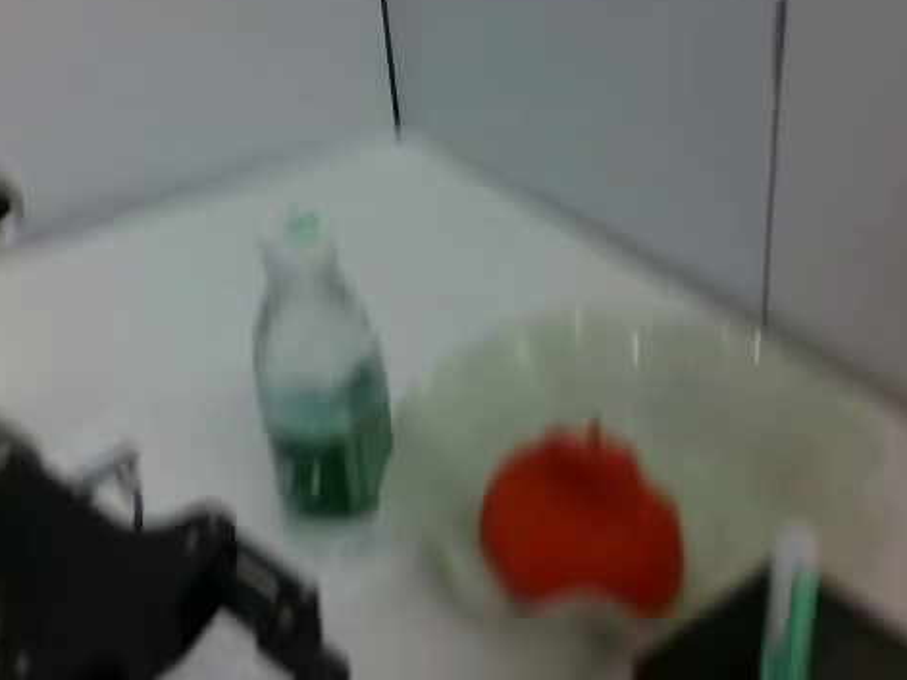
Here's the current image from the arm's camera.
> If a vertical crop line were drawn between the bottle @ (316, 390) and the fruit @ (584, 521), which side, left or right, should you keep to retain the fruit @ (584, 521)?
right
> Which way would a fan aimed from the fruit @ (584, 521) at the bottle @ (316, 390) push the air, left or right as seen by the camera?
left
